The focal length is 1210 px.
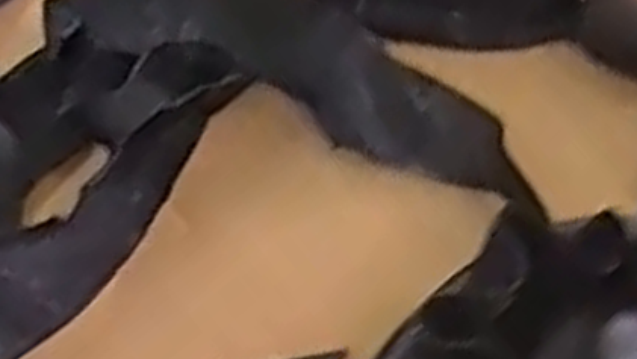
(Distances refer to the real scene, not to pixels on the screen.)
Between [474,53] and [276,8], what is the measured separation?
50 mm

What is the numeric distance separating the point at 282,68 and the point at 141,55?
0.033 meters

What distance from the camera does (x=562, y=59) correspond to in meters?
0.300

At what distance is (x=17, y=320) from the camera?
0.273 metres

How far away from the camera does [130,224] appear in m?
0.290

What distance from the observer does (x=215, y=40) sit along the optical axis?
11.73 inches

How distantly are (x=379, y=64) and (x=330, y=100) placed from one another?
1.5 centimetres

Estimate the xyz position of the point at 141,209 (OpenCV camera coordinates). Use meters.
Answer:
(-0.041, 0.007, 0.292)

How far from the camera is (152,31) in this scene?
296mm

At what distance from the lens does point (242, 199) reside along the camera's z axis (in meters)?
0.295

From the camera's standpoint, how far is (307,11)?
0.304 metres

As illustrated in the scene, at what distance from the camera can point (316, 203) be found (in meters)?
0.291

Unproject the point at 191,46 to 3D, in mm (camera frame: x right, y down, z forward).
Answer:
(-30, -32, 296)

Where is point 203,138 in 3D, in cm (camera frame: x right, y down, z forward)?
(-2.7, -1.0, 29.9)

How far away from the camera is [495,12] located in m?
0.302

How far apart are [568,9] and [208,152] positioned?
9.6cm

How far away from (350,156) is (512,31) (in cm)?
5.3
